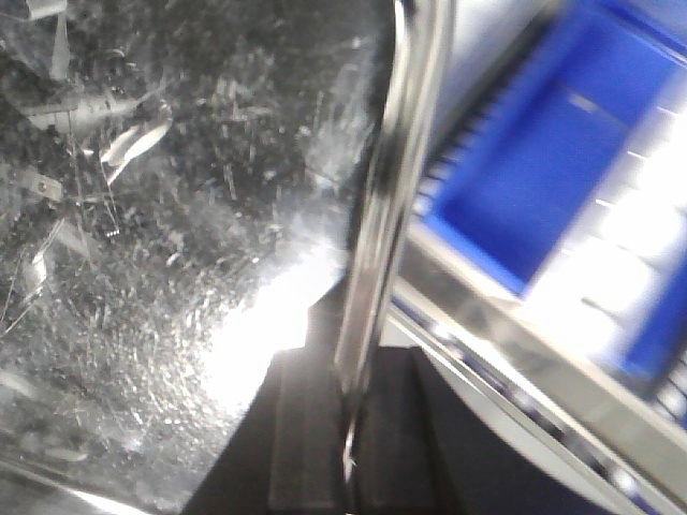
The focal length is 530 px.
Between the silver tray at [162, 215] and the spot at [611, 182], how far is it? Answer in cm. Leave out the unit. 29.0
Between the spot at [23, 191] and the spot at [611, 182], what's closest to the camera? spot at [23, 191]
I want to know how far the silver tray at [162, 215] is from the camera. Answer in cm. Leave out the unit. 17.2
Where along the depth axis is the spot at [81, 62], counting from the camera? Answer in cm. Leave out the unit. 16.7
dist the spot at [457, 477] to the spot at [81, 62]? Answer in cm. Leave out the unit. 16.3
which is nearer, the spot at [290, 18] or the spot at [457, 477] spot at [457, 477]
